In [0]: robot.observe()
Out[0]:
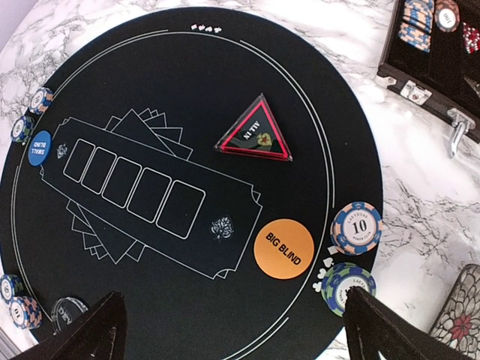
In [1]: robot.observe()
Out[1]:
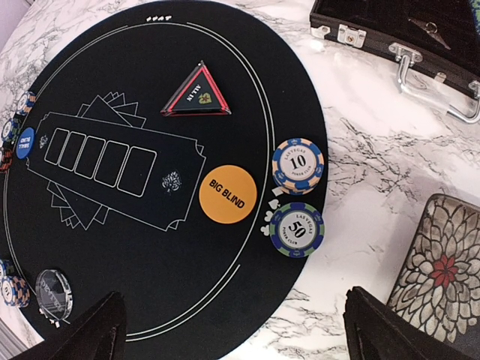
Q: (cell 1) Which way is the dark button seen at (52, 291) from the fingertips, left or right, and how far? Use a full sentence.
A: I need to move sideways to line up with the dark button seen at (52, 291), and the move is 20.5 cm to the left.
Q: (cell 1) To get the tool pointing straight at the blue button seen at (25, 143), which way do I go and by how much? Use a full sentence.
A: For the TCP to aim directly at the blue button seen at (25, 143), the required in-plane correction is 30.7 cm to the left and 0.5 cm up.
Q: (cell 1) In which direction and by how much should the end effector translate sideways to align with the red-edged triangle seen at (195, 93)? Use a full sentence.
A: The left/right gap between the gripper fingers and the red-edged triangle seen at (195, 93) measures 3.7 cm to the left.
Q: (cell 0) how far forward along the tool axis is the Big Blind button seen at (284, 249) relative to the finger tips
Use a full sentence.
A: The Big Blind button seen at (284, 249) lies ahead of the gripper tips, along the gripper axis, by 9.3 cm.
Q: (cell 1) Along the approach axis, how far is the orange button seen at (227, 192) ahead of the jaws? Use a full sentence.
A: The remaining forward travel before the fingers are even with the orange button seen at (227, 192) is 12.5 cm.
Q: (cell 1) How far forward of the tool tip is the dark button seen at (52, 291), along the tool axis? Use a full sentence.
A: Measured along the approach axis, the fingertips are short of the dark button seen at (52, 291) by 8.4 cm.
